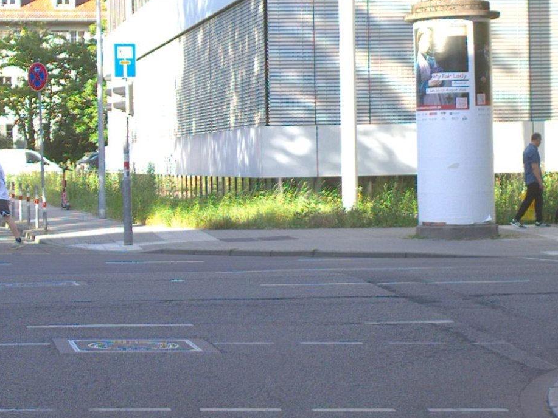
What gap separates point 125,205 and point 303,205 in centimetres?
940

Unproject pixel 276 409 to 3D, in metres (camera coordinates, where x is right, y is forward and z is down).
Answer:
(-0.02, 12.96, 1.24)

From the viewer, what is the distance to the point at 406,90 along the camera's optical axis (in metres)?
47.5

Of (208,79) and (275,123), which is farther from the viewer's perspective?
(208,79)

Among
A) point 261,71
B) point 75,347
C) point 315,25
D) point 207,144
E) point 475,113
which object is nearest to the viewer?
point 75,347

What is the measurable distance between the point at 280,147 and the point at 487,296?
80.8 ft

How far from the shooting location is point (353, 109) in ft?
155

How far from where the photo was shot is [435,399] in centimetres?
1363

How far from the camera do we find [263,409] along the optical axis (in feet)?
42.7

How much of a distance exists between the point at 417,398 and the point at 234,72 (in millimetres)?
42650

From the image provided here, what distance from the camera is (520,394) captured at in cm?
1392

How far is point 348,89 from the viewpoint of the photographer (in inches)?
1861

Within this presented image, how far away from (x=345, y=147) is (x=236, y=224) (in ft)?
22.3

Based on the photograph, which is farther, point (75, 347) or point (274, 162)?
point (274, 162)

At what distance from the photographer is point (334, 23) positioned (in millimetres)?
47220

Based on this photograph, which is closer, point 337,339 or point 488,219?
point 337,339

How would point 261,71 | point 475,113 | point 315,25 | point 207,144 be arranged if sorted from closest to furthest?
point 475,113
point 315,25
point 261,71
point 207,144

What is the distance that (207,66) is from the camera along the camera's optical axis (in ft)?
204

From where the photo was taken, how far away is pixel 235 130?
55.0m

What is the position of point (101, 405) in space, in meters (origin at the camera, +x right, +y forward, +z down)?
(-1.11, 13.00, 1.22)

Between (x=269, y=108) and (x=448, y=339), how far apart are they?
1262 inches

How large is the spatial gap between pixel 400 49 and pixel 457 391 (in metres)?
33.9

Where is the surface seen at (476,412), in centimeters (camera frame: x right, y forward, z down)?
(121, 1290, 125)
